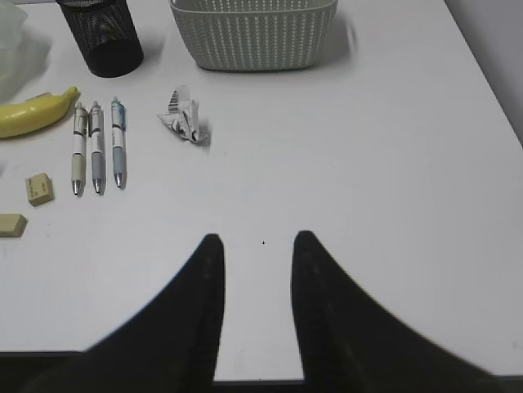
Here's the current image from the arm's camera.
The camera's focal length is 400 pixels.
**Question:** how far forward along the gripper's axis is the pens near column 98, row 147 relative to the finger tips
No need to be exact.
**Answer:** 33 cm.

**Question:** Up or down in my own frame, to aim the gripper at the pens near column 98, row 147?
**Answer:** Down.

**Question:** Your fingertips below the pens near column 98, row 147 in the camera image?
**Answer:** Yes.

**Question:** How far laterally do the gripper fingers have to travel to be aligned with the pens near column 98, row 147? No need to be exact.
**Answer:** 17 cm to the left.

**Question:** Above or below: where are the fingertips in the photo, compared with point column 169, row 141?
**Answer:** Below.

